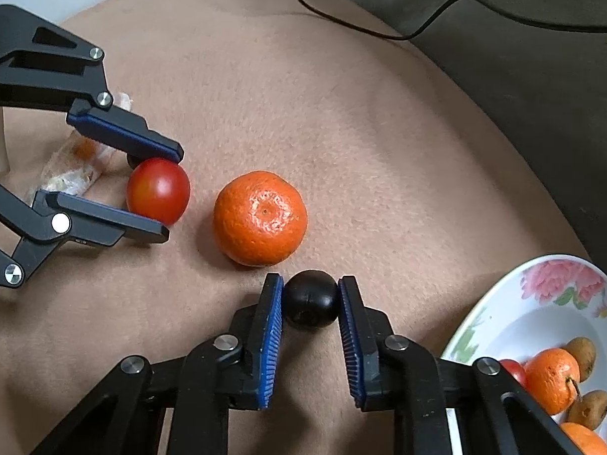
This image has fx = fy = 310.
In pixel coordinates with the origin at the top-left and y increasing downward, which has the smaller y value: the mandarin at pixel (260, 219) or the dark fruit at pixel (309, 299)?
Answer: the mandarin
If I add a logo on one half, which half keeps it off the part of the plate at pixel (548, 286), left or right?
Answer: left
